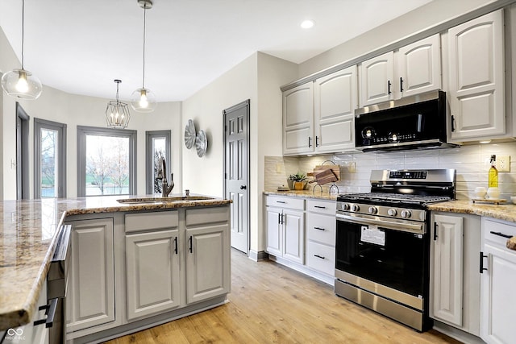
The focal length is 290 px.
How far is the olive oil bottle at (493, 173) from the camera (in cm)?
219.3
